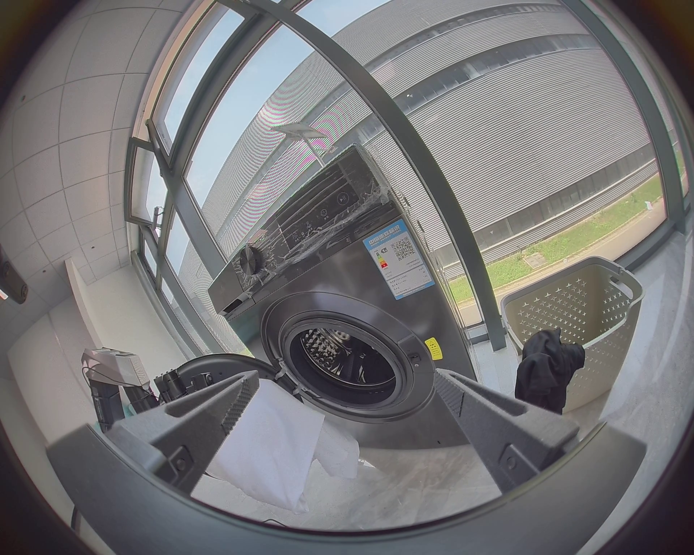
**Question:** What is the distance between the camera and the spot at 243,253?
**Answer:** about 36.9cm

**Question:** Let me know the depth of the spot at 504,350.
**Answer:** about 60.9cm

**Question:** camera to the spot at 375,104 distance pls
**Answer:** about 49.7cm

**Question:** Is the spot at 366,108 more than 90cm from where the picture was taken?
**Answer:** no

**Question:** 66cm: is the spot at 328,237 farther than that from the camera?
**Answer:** no

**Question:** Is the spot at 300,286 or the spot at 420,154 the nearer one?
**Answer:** the spot at 300,286

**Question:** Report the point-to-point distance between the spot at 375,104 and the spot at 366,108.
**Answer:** about 9.6cm

